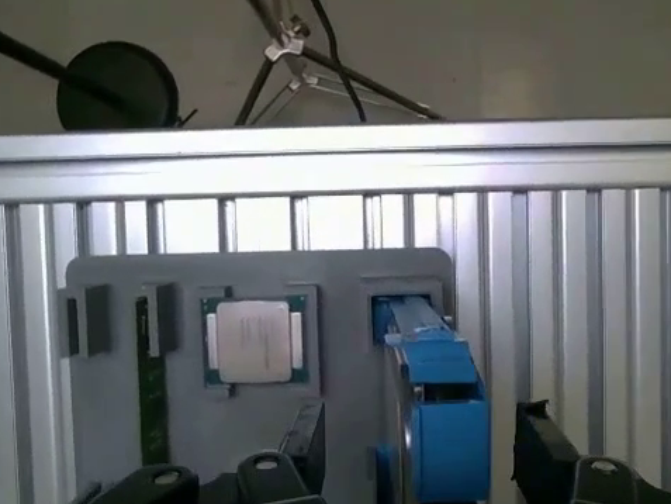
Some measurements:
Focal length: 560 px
| the surface at column 163, row 430 depth from viewpoint | 30 cm |
| the small square chip observed depth | 29 cm |
| Distance (the surface at column 291, row 482, the surface at column 525, row 368) | 23 cm |
